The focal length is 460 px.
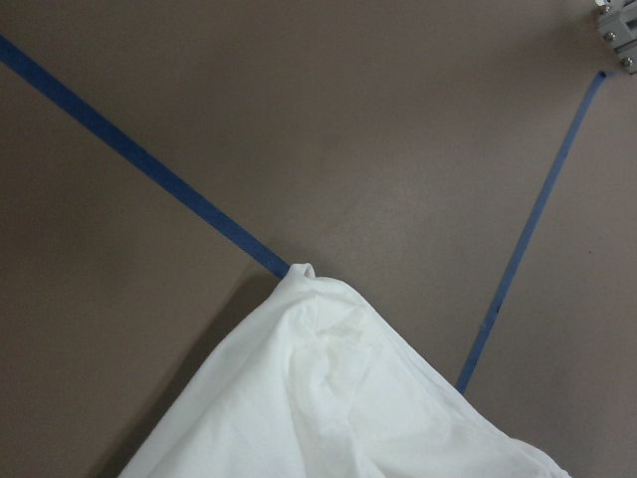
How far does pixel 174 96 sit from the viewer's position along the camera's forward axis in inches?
10.04

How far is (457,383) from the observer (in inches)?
12.80

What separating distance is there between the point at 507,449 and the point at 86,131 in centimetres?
33.5

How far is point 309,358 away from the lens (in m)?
0.258

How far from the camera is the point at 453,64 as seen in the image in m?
0.352

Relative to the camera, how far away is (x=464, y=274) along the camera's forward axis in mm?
337

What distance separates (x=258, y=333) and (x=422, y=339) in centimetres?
12.5

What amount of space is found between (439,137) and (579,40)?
0.208 m

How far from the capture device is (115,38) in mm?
244

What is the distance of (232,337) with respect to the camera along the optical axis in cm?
24.4

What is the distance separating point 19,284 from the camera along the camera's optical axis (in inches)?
8.45

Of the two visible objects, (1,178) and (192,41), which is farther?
(192,41)

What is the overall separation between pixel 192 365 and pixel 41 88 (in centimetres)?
15.8

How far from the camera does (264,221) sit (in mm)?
272

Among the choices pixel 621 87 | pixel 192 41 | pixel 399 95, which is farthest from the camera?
pixel 621 87

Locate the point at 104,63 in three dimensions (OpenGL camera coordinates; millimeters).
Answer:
(-112, 93, -240)

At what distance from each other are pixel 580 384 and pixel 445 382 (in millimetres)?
147

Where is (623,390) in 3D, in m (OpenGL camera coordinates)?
(0.269, -0.132, -0.408)

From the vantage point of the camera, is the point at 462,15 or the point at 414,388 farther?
the point at 462,15

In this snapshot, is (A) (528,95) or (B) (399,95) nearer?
(B) (399,95)

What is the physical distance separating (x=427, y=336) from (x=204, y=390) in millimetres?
156

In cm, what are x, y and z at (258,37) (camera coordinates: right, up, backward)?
(-3.7, 12.4, -28.1)

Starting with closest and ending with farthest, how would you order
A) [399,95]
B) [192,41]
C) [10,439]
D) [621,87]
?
[10,439] < [192,41] < [399,95] < [621,87]
